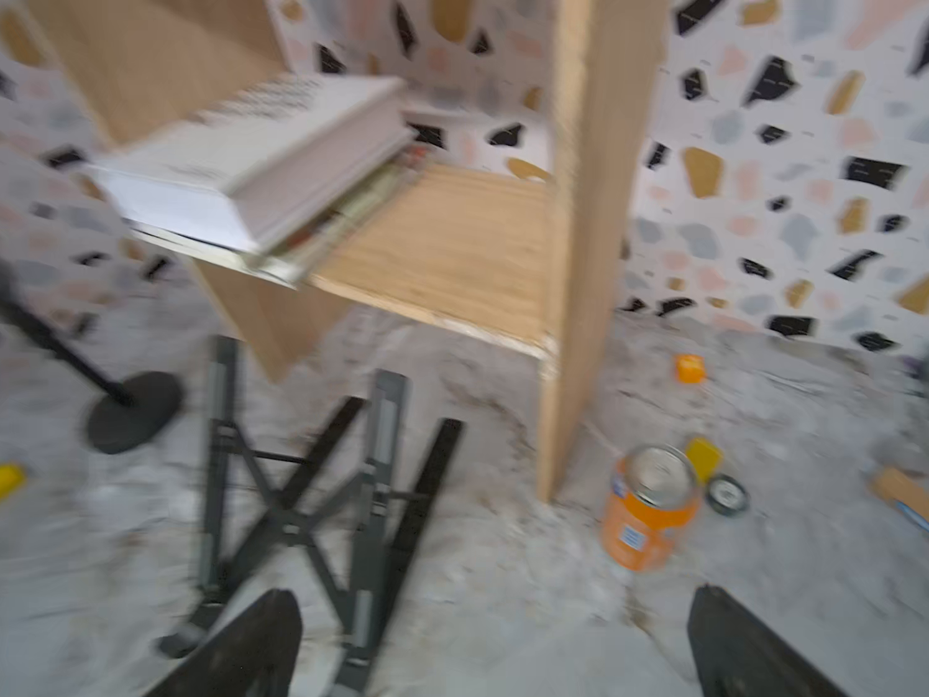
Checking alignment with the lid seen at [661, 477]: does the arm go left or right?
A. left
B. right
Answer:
B
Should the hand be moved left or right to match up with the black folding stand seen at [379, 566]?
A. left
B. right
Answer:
A
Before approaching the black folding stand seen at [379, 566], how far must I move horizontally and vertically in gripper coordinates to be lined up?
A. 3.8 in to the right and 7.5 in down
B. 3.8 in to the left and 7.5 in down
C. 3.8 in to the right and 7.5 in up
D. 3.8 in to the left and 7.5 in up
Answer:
B
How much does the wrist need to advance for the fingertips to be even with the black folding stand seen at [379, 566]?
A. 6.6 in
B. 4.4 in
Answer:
A
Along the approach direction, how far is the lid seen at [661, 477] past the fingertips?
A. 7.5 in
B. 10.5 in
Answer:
A
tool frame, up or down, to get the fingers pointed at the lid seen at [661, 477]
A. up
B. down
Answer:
B
